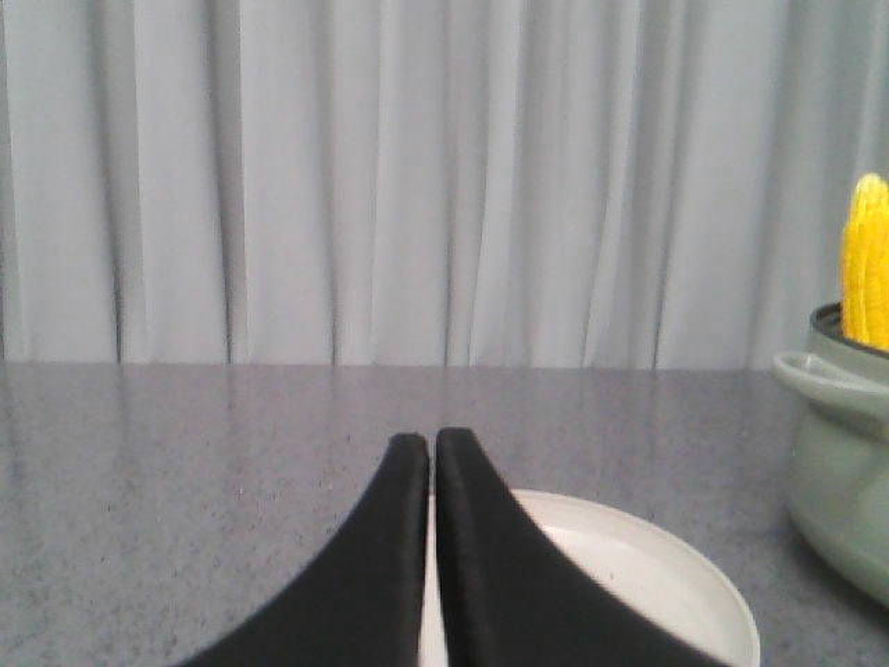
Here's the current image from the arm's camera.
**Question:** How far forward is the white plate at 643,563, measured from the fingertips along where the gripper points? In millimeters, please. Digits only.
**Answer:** 184

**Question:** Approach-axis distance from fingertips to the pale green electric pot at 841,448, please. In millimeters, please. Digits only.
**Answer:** 191

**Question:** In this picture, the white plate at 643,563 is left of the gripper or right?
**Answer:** right

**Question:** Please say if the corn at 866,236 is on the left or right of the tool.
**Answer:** right

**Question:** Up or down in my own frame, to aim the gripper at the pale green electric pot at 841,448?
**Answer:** down

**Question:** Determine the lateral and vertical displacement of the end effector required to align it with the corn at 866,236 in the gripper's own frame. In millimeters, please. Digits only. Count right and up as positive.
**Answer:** +258, -42

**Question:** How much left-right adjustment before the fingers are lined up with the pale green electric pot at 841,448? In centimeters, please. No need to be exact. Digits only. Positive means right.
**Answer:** +21

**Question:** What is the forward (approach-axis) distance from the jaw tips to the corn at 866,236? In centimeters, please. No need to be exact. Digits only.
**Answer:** 29

